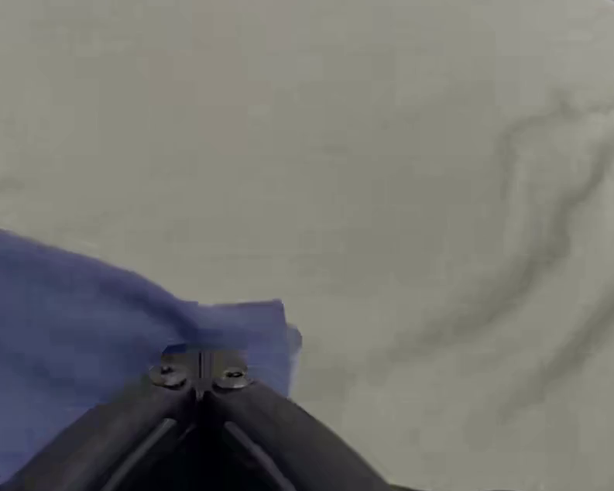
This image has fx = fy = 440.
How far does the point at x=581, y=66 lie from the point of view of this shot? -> around 0.364 m
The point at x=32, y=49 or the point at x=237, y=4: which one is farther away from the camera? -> the point at x=237, y=4
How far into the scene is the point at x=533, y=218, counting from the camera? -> around 0.211 m
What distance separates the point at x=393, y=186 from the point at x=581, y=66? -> around 0.310 m
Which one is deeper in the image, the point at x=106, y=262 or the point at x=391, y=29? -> the point at x=391, y=29
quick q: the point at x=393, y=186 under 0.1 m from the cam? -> no
